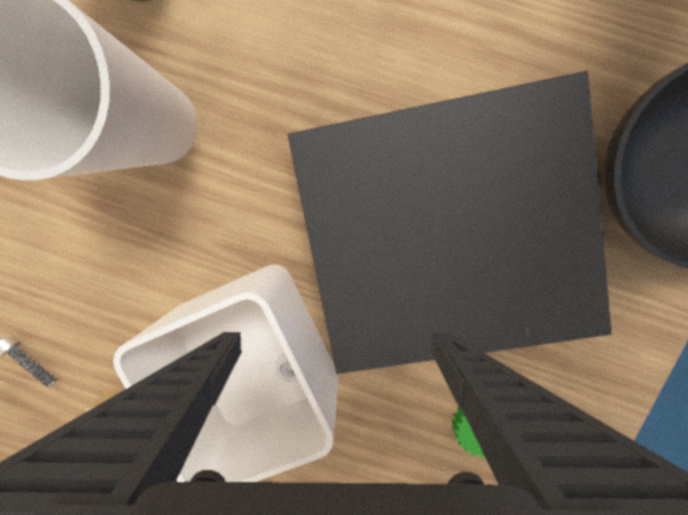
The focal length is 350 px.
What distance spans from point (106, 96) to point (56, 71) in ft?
0.239

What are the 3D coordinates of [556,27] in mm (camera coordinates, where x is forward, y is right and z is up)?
(191, 118, 129)

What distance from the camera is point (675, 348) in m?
0.230

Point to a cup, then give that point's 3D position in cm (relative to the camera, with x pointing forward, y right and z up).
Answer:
(47, 87), at (15.8, -14.2, 8.2)

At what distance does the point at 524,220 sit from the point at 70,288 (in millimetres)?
287

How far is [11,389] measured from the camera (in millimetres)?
253

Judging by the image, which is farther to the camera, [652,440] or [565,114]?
[652,440]

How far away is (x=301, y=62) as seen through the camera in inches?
7.83

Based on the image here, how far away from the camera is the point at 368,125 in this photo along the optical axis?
179 mm

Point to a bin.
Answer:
(254, 397)

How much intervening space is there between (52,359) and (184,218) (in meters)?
0.143

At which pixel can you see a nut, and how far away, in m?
(284, 372), 0.234 m

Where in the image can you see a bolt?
(24, 360)

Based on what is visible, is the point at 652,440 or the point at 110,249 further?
the point at 652,440

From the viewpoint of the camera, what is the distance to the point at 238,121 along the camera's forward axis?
20.7 centimetres

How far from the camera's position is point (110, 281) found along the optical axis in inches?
9.16

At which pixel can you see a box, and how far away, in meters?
[457, 224], 0.189 meters

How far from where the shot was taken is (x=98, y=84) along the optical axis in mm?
180

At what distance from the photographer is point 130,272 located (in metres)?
0.231

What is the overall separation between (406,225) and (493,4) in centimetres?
13.3

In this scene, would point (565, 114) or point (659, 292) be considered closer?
point (565, 114)

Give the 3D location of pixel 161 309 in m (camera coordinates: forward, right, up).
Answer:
(0.236, -0.123, -0.034)
